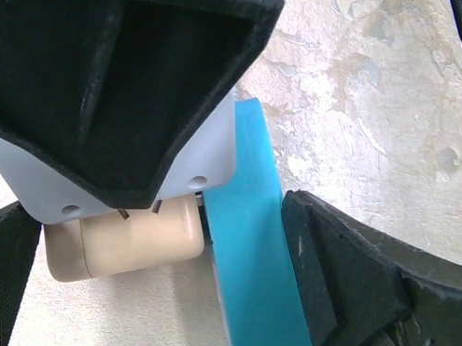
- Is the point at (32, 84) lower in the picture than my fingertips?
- No.
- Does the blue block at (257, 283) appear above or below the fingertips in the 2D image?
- In the 2D image, the blue block at (257, 283) is below the fingertips.
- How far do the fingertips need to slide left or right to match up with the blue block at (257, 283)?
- Should be 32 mm to the right.
